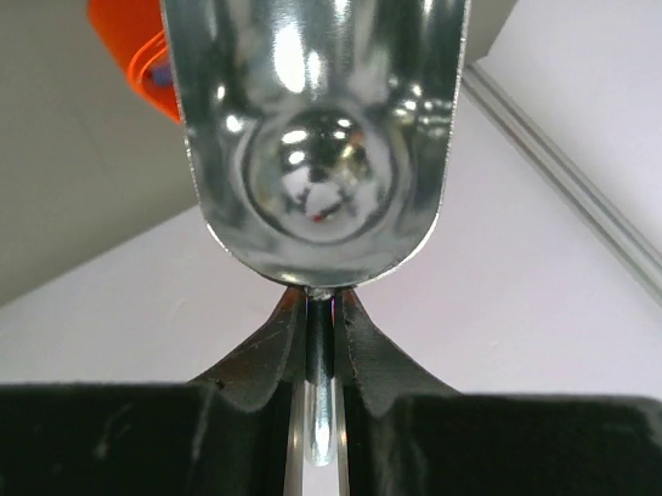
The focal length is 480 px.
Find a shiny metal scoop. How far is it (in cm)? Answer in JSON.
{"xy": [317, 41], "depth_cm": 10.1}
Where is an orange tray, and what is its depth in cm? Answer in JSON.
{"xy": [123, 7], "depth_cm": 25.1}
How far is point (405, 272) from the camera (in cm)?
56.5
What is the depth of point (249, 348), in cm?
9.1
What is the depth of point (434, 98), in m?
0.11
